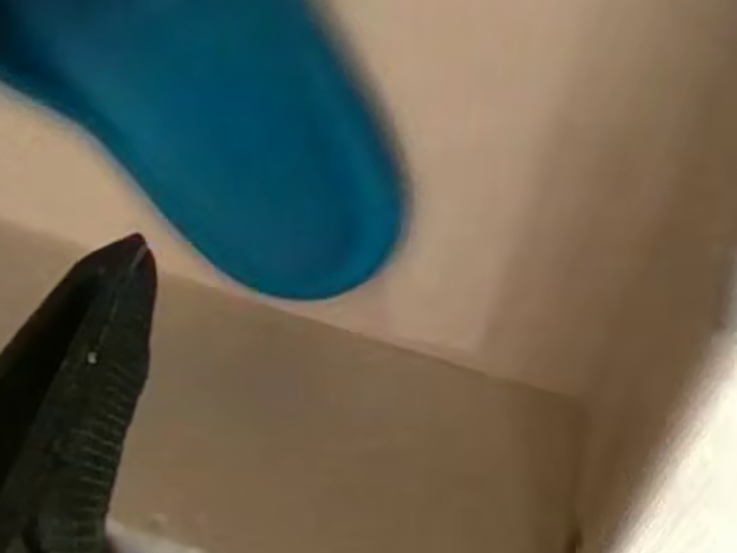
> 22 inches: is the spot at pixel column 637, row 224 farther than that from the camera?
nope
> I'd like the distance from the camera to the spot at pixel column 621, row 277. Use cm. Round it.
34
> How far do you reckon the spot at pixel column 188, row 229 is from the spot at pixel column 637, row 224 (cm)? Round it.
16
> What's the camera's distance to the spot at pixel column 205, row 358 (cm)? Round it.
36
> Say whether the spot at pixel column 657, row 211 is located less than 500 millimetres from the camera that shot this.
yep
